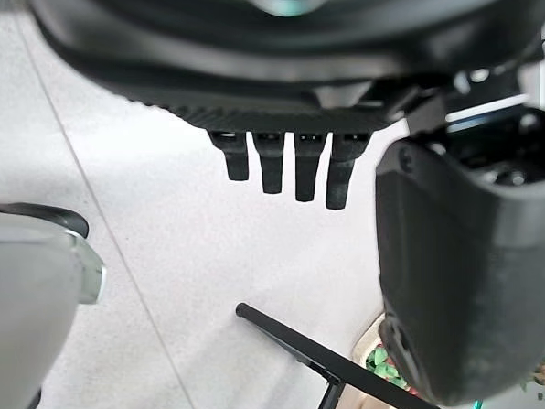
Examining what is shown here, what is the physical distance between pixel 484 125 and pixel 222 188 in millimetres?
520

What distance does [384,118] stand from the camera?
0.07 m

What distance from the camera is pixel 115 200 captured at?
451 mm

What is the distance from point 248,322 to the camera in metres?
0.61

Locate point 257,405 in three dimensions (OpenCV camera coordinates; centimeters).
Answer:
(-3.4, 46.9, 62.9)

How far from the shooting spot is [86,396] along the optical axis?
1.420 feet

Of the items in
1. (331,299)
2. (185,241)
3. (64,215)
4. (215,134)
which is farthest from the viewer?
(331,299)

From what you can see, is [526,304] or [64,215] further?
[64,215]

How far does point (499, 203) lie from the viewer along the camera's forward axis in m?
0.05

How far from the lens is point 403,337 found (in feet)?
0.30

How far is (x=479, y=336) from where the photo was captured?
66 mm

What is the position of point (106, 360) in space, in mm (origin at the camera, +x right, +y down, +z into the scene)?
(-266, 252, 449)

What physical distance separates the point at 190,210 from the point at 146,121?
0.16 metres

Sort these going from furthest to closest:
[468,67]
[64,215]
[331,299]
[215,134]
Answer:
[331,299]
[64,215]
[215,134]
[468,67]

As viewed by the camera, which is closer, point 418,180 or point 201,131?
point 418,180

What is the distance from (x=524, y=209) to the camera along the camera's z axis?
2.07 inches

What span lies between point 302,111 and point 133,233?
46.8 centimetres

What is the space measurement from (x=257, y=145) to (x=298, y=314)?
2.195 feet

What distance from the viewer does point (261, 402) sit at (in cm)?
63.4

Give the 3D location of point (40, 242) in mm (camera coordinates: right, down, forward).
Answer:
(-182, 30, 226)

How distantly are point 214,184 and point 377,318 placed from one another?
0.82 meters

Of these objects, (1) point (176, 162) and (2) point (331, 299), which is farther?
(2) point (331, 299)
